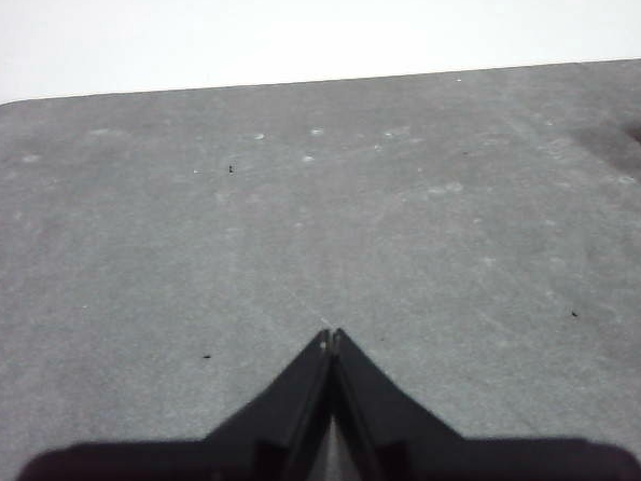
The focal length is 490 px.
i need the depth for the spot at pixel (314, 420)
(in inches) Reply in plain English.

Looking through the camera, the spot at pixel (314, 420) is about 3.8in away.

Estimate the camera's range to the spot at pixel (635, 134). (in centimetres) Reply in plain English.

The depth of the spot at pixel (635, 134) is 51.3cm.

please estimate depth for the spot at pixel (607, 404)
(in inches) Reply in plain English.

The distance from the camera to the spot at pixel (607, 404) is 9.4in.

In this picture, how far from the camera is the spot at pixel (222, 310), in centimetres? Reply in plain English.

The distance between the lens and the spot at pixel (222, 310) is 30.7cm.

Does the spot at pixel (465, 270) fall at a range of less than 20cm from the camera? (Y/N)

N

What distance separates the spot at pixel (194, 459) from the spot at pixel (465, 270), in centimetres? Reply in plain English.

The distance from the spot at pixel (194, 459) to the spot at pixel (465, 270) is 29.9cm.

